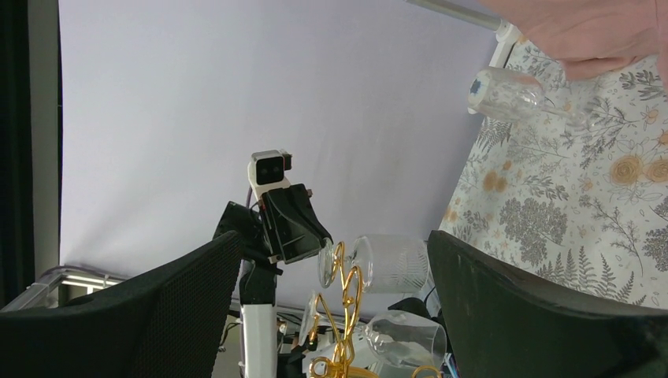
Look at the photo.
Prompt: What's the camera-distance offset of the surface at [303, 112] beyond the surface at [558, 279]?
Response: Approx. 29.9 centimetres.

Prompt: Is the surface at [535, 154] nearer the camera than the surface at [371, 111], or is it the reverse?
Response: The surface at [535, 154].

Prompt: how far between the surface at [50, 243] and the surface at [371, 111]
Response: Approx. 277.8 centimetres.

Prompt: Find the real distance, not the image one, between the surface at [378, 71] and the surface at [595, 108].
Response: Approx. 41.9 centimetres.

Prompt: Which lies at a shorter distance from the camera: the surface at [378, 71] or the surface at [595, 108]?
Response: The surface at [595, 108].

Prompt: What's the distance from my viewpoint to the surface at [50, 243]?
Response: Approx. 244.4 centimetres.

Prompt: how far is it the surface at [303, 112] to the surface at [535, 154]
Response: Approx. 47.9 centimetres.

